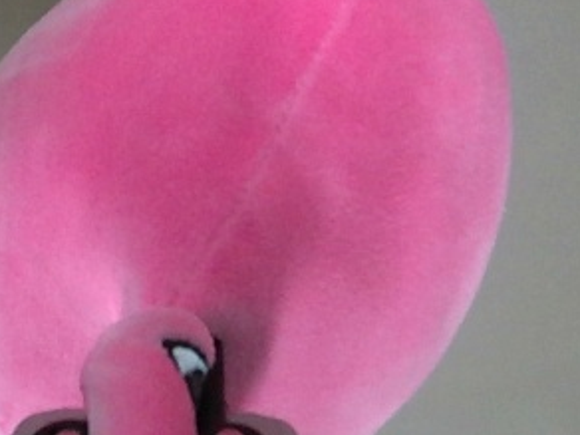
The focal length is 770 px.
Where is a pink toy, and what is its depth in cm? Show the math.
Location: (243, 145)
Edge pixels: (63, 2), (382, 420)
Span in the image = √((382 − 63)² + (420 − 2)²) = 526 px
Real span ≈ 14.4 cm
Distance from the camera = focal length × real span ÷ span in the image = 770 × 14.4 ÷ 526 = 21.1 cm
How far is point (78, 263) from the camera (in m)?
0.186
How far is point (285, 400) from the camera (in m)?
0.180
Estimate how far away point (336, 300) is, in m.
0.185
